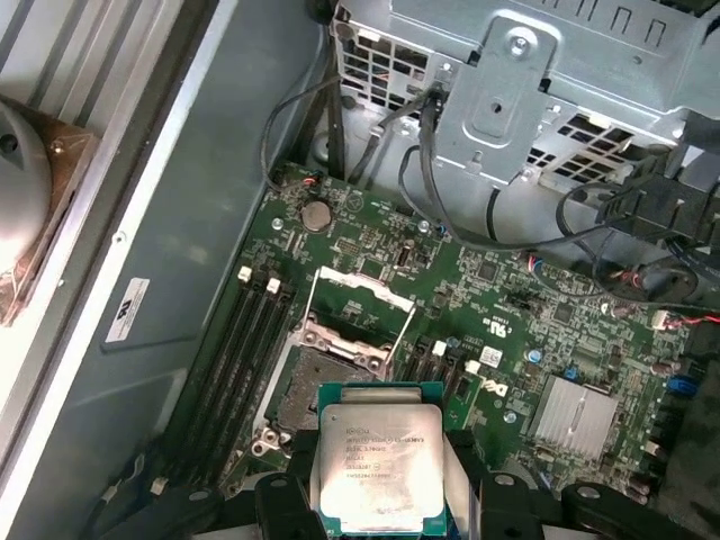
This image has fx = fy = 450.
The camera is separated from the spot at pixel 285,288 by 288 mm.
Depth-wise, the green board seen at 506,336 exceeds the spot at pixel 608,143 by 49 mm.
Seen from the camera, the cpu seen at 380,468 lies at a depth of 154 mm.
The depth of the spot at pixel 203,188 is 221 mm.
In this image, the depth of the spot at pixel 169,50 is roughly 162 mm.
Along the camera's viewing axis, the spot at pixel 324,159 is 326 mm out.
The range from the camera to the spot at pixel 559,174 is 315 mm.
